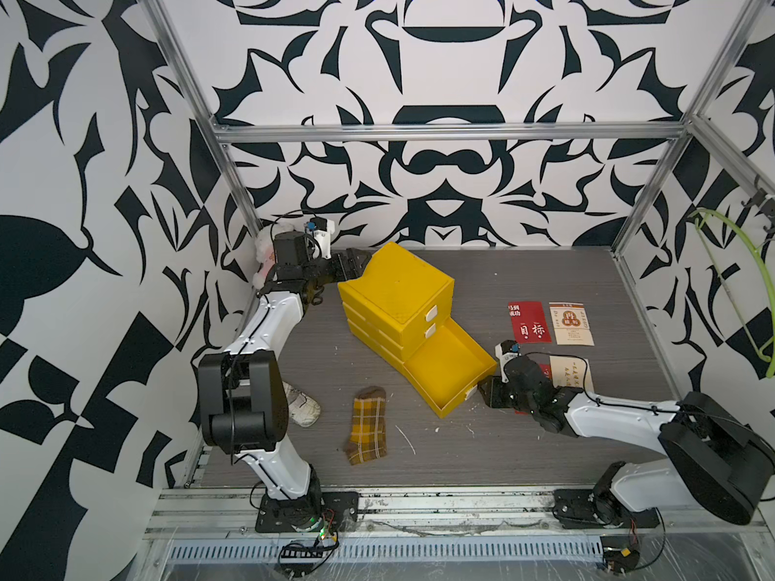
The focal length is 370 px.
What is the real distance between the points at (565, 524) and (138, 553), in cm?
83.3
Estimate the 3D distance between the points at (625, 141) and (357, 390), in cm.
95.3
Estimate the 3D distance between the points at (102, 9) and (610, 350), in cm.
130.7
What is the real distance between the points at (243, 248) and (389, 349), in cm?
57.2
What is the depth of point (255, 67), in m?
0.836
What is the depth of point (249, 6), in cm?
74.8
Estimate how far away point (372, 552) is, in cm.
71.5
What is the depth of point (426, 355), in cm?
96.7
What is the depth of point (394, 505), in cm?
76.8
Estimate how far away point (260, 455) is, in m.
0.513
